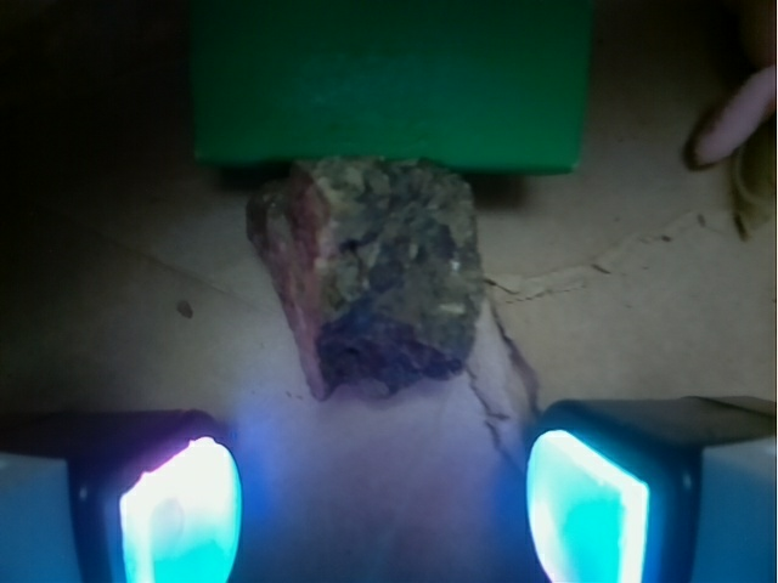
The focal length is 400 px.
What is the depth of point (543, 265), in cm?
9.1
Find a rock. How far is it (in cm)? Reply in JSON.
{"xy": [362, 239], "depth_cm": 6.0}
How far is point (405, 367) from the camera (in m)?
0.072
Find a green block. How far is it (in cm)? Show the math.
Pixel: (460, 84)
Endpoints: (192, 86), (586, 86)
Apparent size = 586 - 192 = 394 px
True size ≈ 7.7 cm
Depth = focal length * true size / apparent size = 400 * 7.7 / 394 = 7.8 cm
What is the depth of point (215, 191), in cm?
9.5
